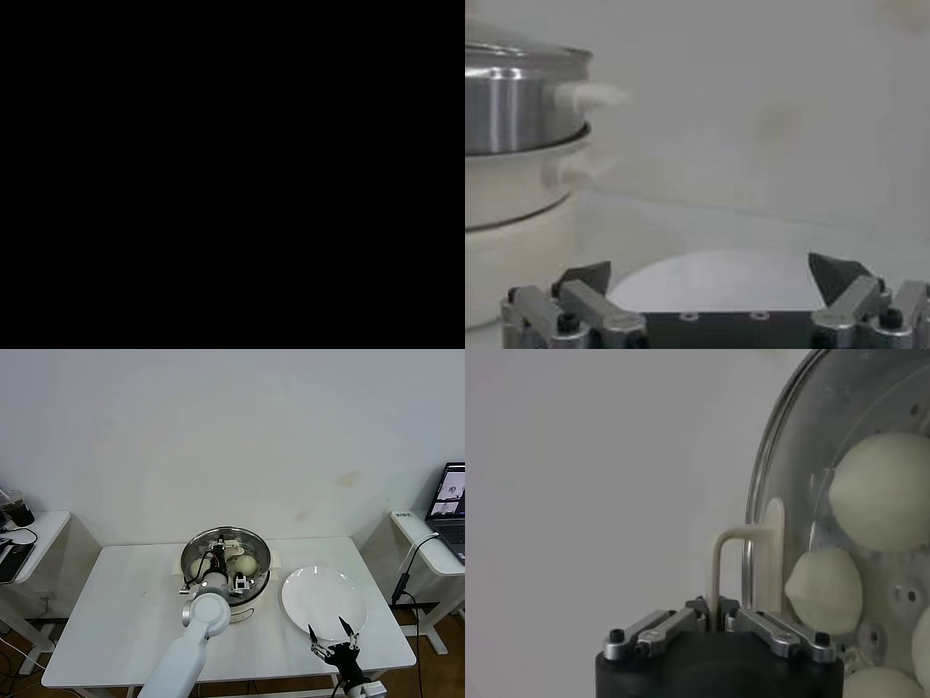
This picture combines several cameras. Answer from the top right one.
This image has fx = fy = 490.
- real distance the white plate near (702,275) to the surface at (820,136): 30.9cm
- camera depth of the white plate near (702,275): 49.5cm
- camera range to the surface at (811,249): 63.6cm
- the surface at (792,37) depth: 67.1cm
